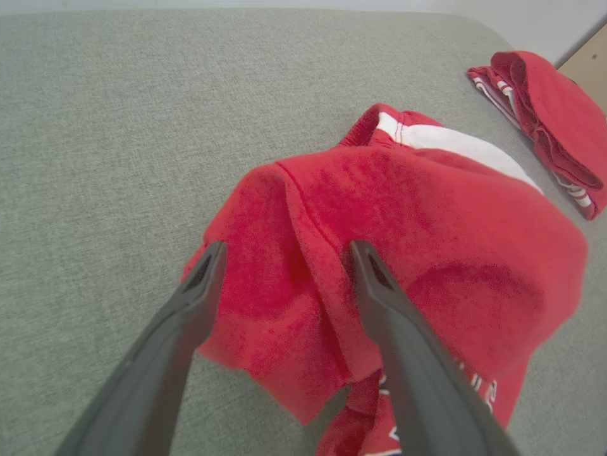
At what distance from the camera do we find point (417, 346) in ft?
0.23

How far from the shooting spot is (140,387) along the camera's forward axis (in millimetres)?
57

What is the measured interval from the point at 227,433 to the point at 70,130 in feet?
0.60

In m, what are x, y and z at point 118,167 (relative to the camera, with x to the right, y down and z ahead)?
(-0.103, -0.034, 0.165)

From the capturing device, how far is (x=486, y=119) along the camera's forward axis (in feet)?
1.02

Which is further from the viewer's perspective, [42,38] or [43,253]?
[42,38]

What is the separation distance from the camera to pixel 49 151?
0.517 ft

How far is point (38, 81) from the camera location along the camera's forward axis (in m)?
0.18

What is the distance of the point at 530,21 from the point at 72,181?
3.570ft

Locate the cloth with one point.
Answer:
(398,235)

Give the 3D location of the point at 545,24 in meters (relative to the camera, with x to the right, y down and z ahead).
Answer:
(0.659, -0.554, 0.847)

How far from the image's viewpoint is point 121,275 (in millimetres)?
139

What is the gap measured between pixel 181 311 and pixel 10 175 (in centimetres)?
14.6

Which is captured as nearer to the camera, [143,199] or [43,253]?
[43,253]

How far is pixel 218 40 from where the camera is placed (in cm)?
26.0

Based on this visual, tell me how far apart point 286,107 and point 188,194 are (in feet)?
0.35

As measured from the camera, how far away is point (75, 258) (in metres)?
0.14
